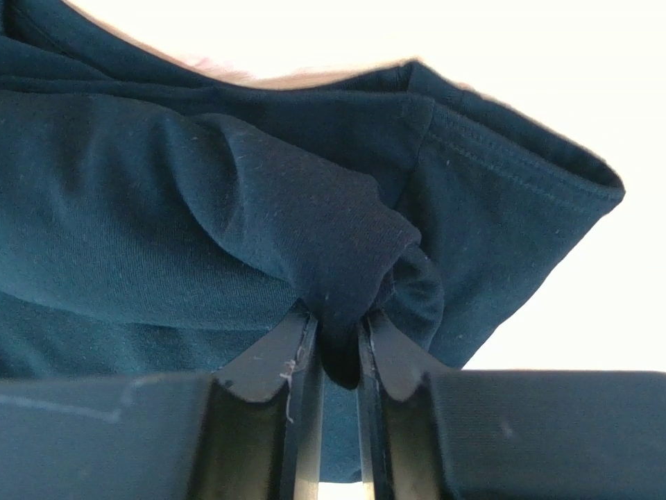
(1) Give me the depth of the point at (556, 301). No need to be exact.
Solution: 199 millimeters
(2) Give me the depth of the point at (334, 261). No need to be exact.
Solution: 118 millimeters
(3) Give me the depth of the point at (156, 219). No need to be exact.
Solution: 140 millimeters
(4) Give me the depth of the point at (75, 60). No need to be exact.
Solution: 172 millimeters
(5) Give me the depth of the point at (143, 352). No need to be exact.
Solution: 187 millimeters
(6) Give me the depth of the point at (483, 89). No need to be exact.
Solution: 162 millimeters
(7) Give me the range from the camera to the point at (365, 135). No need to be exact.
Solution: 165 millimeters
